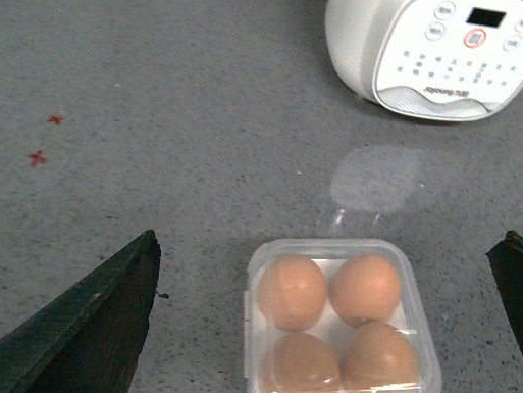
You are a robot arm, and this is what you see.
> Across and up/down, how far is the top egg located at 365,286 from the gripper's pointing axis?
The gripper should go 0.036 metres right and 0.114 metres down.
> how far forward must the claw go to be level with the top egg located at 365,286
Around 0.092 metres forward.
